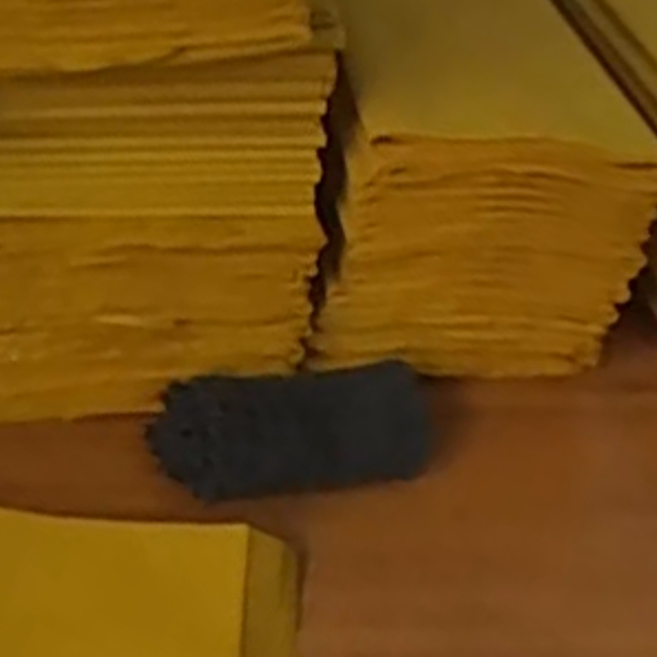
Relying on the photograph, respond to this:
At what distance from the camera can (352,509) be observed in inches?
20.65

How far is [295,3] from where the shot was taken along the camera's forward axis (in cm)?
46.6

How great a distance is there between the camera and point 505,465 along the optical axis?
56.1 cm

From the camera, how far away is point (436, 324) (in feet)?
1.920

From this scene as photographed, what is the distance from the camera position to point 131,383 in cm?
55.4

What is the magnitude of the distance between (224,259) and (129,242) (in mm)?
40

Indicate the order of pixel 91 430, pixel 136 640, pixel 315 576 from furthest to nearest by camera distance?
pixel 91 430 > pixel 315 576 > pixel 136 640

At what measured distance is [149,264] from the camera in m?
0.532

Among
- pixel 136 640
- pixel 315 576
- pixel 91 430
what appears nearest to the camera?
pixel 136 640

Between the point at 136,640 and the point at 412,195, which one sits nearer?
the point at 136,640

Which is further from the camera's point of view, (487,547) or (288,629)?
(487,547)

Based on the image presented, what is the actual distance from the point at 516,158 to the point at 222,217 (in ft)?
0.397

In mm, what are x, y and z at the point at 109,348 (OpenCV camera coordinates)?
(-92, 8, 549)

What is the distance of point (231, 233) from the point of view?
53.2cm

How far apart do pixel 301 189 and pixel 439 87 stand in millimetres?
145

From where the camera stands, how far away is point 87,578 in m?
0.468

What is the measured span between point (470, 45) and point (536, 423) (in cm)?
18.6

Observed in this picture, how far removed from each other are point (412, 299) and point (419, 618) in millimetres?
145

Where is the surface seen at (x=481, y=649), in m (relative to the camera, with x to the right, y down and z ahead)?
(0.053, 0.113, 0.482)

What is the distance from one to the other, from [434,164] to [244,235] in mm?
81

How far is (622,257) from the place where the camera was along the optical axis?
579mm

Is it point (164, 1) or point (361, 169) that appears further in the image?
point (361, 169)

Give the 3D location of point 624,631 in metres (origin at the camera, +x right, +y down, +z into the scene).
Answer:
(0.107, 0.110, 0.502)
